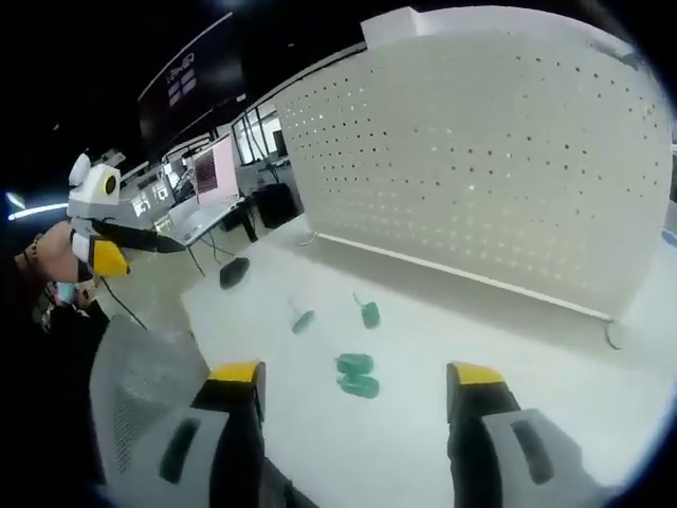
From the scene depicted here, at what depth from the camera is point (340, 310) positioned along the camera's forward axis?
341 millimetres

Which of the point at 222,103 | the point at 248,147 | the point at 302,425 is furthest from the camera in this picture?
the point at 248,147

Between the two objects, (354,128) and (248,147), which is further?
(248,147)

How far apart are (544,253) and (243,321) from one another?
0.491 metres

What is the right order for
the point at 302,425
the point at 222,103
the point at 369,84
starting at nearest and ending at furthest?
1. the point at 302,425
2. the point at 369,84
3. the point at 222,103

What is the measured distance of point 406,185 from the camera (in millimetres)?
326

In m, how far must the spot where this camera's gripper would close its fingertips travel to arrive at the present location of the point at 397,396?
0.132

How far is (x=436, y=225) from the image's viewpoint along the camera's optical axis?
1.087ft

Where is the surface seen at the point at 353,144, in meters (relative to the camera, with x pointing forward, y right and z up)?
(0.343, 0.002, 0.194)

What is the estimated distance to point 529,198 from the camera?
0.208 metres

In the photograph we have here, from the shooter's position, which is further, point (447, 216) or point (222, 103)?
point (222, 103)

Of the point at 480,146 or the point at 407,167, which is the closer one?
the point at 480,146

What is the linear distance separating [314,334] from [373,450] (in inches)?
7.24

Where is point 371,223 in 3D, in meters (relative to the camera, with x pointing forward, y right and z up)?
(0.422, 0.037, 0.068)

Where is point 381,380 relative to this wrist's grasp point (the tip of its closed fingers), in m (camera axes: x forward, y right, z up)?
(0.104, 0.022, -0.084)

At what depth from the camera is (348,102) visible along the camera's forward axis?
0.297 meters

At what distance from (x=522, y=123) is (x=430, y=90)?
0.123 meters

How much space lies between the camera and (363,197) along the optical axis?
0.399 meters

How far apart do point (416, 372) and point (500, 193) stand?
0.806ft

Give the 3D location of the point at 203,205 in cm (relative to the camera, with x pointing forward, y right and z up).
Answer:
(77.4, -62.8, 22.8)

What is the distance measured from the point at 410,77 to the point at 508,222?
0.234 m

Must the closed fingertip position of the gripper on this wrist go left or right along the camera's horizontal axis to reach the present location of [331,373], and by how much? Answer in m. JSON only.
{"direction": "left", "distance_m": 0.037}

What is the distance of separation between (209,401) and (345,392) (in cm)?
19.7

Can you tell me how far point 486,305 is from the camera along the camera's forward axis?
0.283 m

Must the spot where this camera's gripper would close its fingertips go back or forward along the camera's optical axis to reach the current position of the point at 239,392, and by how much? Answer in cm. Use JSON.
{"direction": "back", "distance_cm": 5.4}

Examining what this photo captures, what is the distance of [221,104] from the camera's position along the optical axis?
0.446m

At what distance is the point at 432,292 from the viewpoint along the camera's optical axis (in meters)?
0.331
